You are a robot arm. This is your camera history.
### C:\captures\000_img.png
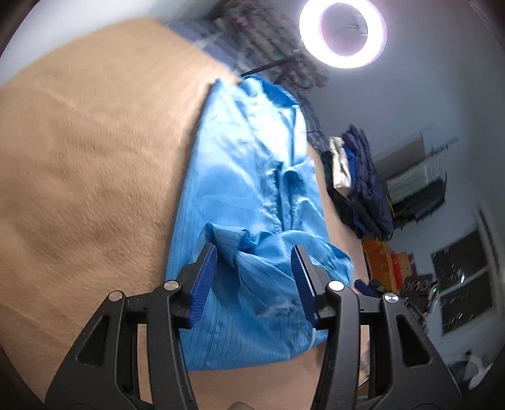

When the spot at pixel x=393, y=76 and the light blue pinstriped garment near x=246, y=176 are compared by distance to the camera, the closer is the light blue pinstriped garment near x=246, y=176.
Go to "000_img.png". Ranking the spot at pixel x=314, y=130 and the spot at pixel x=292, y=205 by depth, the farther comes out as the spot at pixel x=314, y=130.
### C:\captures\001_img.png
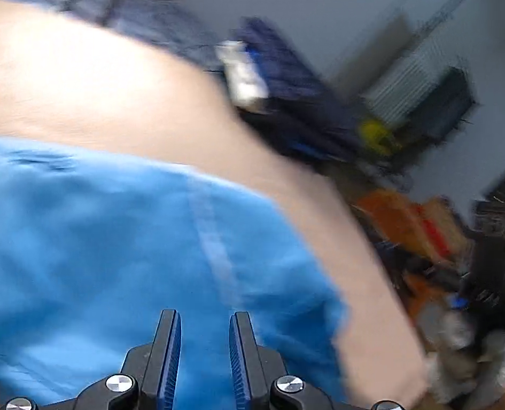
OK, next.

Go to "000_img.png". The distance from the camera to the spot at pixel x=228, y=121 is 0.28 meters.
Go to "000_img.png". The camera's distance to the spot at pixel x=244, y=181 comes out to 0.25 meters.
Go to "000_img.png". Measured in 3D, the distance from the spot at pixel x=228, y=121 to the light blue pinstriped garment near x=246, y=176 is 0.09 meters.
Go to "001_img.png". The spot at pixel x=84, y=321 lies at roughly 0.17 meters from the camera.
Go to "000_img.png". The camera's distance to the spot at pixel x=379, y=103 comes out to 1.44 meters.
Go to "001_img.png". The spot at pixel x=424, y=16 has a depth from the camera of 2.15 meters.
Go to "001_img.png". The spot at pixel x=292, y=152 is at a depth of 0.67 meters.
